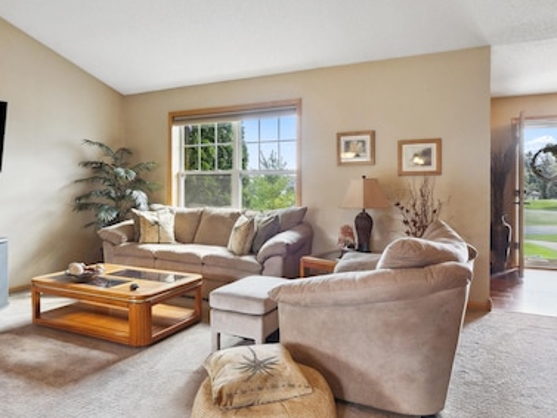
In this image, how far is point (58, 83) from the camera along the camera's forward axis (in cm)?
468

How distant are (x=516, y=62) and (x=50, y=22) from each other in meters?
4.87

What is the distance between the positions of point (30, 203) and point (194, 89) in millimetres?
2330

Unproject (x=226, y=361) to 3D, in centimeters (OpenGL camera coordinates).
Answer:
(-24, -70, -189)

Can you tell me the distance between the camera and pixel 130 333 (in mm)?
2854

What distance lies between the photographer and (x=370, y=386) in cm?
200

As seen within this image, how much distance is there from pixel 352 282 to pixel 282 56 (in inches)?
121

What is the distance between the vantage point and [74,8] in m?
3.80

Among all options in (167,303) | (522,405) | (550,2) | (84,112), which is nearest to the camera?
(522,405)

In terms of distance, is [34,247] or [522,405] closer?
[522,405]

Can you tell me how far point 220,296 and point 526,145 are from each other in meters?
5.18

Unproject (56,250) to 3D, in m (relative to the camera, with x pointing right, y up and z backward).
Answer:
(-2.63, -0.48, -4.81)

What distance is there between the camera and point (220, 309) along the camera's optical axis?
263 centimetres

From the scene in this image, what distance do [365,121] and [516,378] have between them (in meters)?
2.70

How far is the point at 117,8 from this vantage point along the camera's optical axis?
3.72 m

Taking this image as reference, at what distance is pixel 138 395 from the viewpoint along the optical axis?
87.6 inches

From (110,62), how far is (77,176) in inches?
57.2

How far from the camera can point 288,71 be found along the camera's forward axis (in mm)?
4550

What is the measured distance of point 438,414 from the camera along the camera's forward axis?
6.68 feet

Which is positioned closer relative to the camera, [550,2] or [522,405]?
[522,405]

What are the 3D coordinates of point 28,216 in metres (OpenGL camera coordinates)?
(-2.76, -0.07, -4.46)

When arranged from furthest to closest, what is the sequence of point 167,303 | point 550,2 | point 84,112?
1. point 84,112
2. point 167,303
3. point 550,2

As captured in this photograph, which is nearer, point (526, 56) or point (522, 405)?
point (522, 405)
